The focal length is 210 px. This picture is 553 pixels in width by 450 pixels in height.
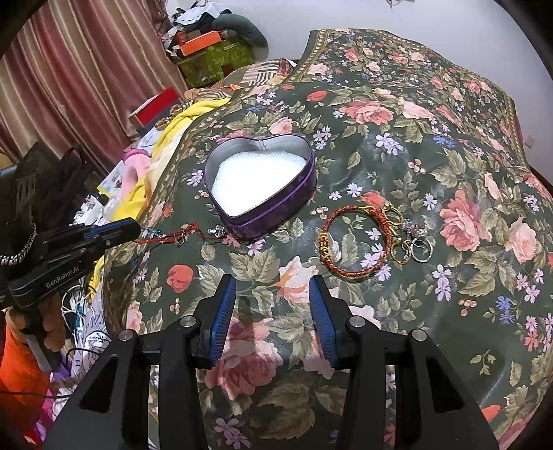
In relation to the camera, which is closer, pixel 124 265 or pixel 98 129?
pixel 124 265

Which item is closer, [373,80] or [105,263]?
[105,263]

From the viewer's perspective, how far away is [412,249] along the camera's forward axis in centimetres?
14.1

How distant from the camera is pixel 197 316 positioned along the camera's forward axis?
0.269 feet

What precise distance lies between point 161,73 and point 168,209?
1.755 m

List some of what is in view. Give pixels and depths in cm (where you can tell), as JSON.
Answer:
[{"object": "red-and-gold braided bracelet", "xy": [355, 242]}, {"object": "floral bedspread", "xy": [432, 145], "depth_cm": 15.9}]

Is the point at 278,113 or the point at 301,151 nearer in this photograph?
the point at 301,151

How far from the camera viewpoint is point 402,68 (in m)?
0.387

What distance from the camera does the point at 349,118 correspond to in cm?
20.0

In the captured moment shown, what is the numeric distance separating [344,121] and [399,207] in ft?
0.362

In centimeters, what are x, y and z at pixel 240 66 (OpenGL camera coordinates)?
(-22.5, 125.1, -128.5)

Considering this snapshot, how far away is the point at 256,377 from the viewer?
11.4 centimetres

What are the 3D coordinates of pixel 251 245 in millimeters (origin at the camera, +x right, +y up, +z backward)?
(-15, -14, -175)

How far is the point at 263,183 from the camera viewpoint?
0.568 feet

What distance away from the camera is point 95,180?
1259 millimetres

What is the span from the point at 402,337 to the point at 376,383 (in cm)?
3.0

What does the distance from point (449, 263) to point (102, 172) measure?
1.944 m

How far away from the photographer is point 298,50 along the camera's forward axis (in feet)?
3.871
